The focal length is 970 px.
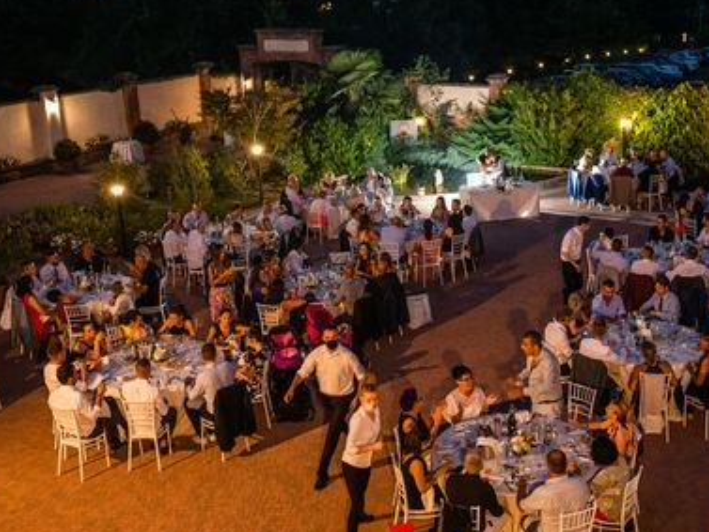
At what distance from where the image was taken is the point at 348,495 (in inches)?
337

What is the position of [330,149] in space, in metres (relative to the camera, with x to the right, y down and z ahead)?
(-0.56, -2.71, 22.52)

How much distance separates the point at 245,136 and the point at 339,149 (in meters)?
2.21

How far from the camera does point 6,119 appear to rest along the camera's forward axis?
2518 cm

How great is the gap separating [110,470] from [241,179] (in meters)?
12.2

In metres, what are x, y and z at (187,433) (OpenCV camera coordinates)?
(-1.73, 1.73, 10.31)

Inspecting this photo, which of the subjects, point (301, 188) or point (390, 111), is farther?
point (390, 111)

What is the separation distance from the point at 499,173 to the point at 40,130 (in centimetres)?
1275

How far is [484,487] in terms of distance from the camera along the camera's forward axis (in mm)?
7312

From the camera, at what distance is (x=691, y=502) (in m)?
8.51

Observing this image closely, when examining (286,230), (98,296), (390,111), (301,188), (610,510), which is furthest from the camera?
(390,111)

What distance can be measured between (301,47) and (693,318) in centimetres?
1744

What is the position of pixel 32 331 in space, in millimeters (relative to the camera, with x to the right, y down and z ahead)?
(-4263, 865, 13319)

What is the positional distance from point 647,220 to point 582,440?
1158cm

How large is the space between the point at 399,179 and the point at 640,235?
6313 mm

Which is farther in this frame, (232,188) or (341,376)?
(232,188)

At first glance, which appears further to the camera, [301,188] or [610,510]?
[301,188]

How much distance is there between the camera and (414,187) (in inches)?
880

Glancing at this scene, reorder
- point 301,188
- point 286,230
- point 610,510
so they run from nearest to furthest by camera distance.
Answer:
point 610,510 → point 286,230 → point 301,188

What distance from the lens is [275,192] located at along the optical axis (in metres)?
22.5

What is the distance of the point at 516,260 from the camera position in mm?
16686

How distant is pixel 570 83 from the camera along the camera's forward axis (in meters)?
22.8

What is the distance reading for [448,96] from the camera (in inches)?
1009
